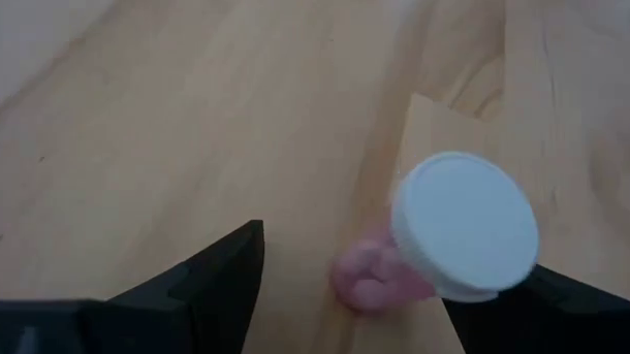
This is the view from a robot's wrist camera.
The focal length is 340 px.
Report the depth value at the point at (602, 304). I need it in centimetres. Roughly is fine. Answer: 6
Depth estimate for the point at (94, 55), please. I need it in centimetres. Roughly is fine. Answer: 13
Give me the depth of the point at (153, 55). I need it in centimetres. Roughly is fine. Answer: 14
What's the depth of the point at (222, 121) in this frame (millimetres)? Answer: 131
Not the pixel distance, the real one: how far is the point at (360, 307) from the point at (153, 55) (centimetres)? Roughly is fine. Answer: 13
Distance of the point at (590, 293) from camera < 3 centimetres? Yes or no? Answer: no
